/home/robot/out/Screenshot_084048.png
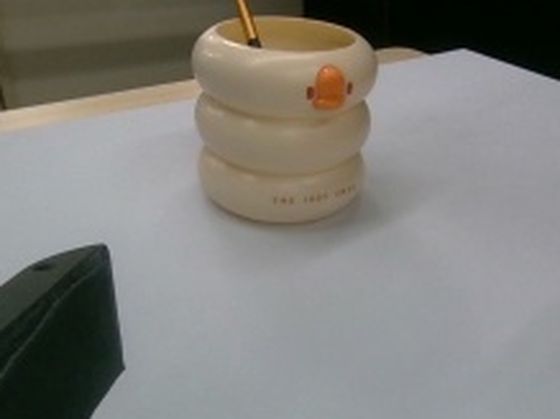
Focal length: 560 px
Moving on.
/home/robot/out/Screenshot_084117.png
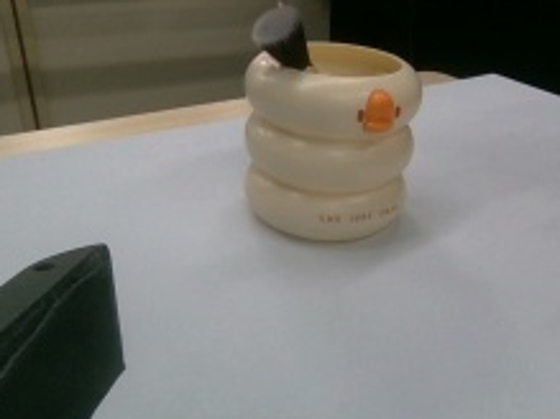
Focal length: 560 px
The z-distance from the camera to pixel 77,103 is 62.0 inches.
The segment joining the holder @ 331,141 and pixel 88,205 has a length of 6.4 inches.
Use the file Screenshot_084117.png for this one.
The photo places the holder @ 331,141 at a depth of 11.7 inches.
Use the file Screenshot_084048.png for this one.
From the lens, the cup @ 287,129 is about 11.4 inches away.
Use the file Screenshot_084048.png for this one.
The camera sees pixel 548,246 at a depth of 12.3 inches.
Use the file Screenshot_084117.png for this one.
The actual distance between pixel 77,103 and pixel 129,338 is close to 56.9 inches.
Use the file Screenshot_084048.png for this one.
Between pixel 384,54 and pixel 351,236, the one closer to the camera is pixel 351,236.
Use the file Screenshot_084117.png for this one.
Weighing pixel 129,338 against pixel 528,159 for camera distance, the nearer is pixel 129,338.
